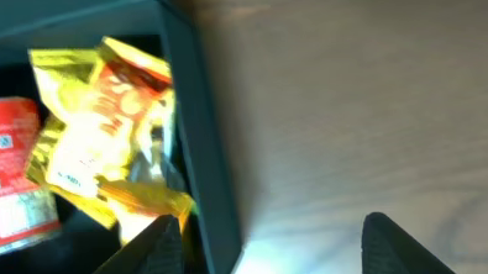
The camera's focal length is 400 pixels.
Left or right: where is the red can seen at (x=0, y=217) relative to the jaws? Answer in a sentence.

Relative to the end effector, the red can falls on the left.

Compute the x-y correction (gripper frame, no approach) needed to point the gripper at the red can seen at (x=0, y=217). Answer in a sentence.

In gripper coordinates, pointing the fingers straight at the red can seen at (x=0, y=217) calls for a shift of 170 millimetres to the left and 104 millimetres down.

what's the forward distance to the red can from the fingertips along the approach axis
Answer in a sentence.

The approach depth from the fingertips to the red can is about 125 millimetres.

